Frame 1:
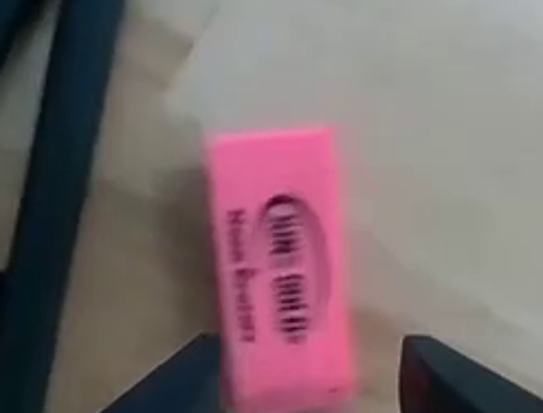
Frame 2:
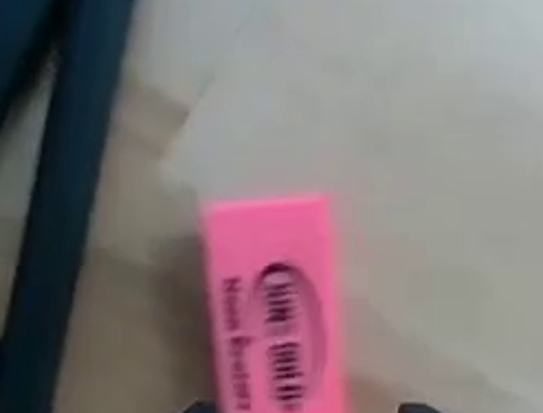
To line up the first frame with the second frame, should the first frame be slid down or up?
down
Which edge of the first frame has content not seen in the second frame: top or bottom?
bottom
